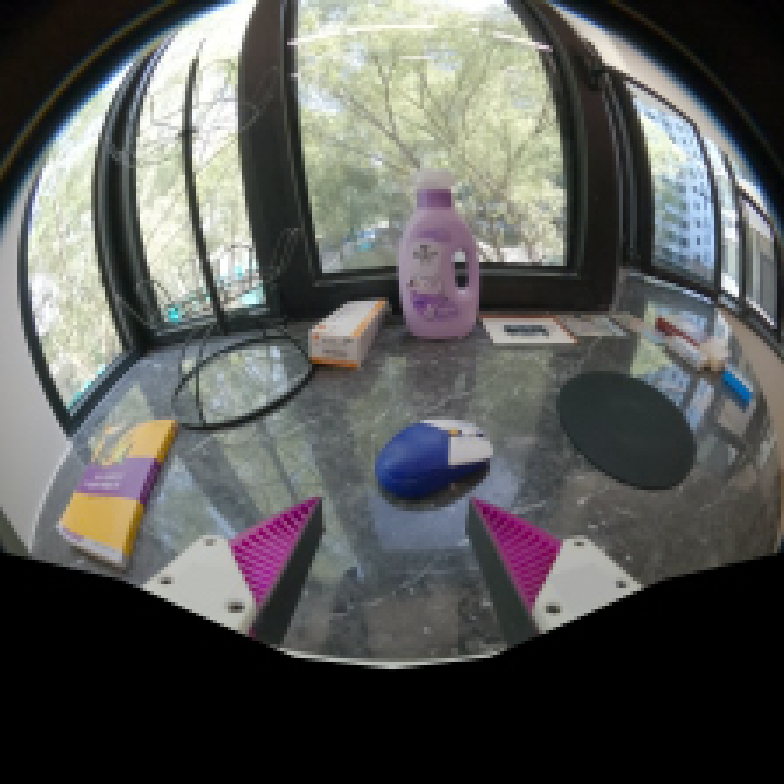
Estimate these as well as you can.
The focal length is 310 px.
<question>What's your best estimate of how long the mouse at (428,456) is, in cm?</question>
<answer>My estimate is 9.5 cm.</answer>
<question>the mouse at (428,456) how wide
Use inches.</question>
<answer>2.2 in or so.</answer>
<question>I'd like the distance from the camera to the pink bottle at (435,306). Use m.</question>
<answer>About 0.454 m.</answer>
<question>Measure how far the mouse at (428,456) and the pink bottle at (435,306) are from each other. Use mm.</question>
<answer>Around 283 mm, point to point.</answer>
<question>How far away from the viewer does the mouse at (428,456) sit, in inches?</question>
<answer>About 9.5 in from the camera.</answer>
